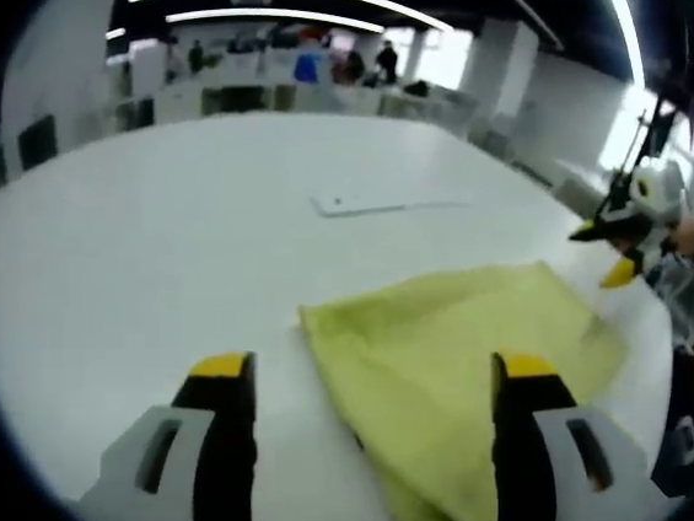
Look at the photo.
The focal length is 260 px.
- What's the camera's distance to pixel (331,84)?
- 1.7 m
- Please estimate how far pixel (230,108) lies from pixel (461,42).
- 5.3 m
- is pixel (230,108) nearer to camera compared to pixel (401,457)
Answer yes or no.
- no
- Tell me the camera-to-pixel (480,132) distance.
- 2.9 m
